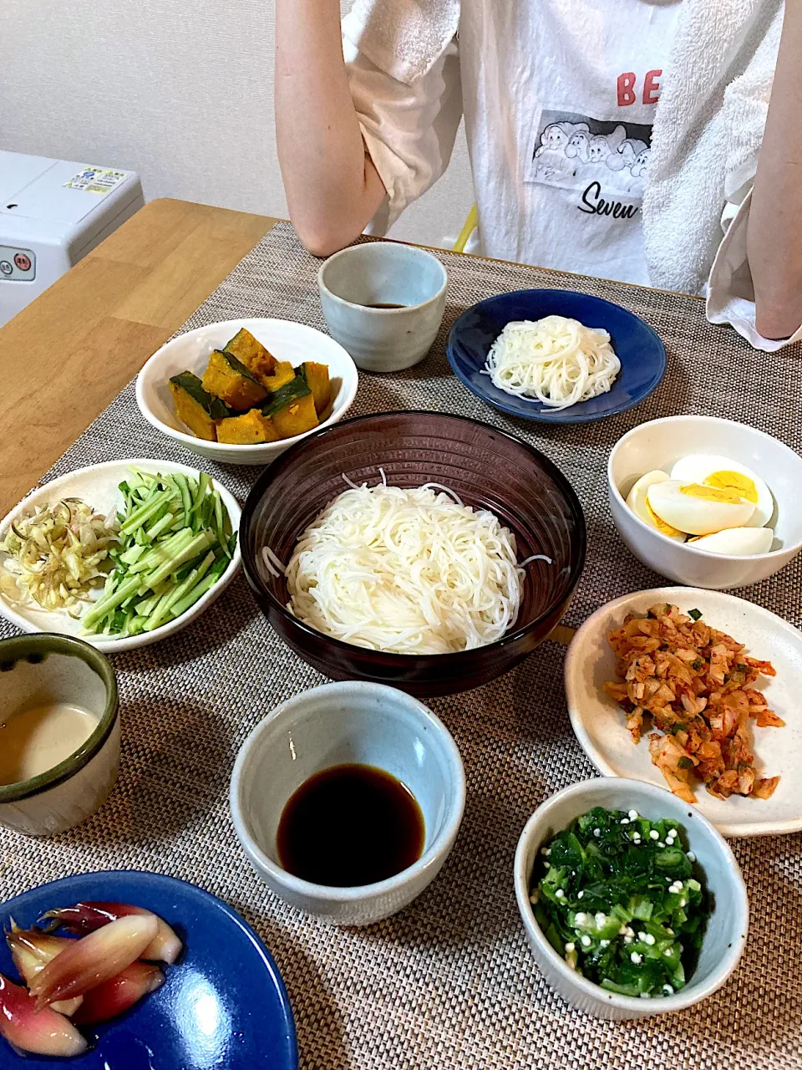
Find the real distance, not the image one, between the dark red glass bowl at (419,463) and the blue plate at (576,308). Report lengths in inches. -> About 10.8 inches.
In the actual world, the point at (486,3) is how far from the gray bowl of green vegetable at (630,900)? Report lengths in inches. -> About 32.8 inches.
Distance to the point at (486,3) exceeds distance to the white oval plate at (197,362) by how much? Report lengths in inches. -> About 6.3 inches.
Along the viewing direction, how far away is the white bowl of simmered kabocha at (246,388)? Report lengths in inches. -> About 28.0 inches.
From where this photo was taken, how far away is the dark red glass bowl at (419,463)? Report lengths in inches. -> About 26.0 inches.
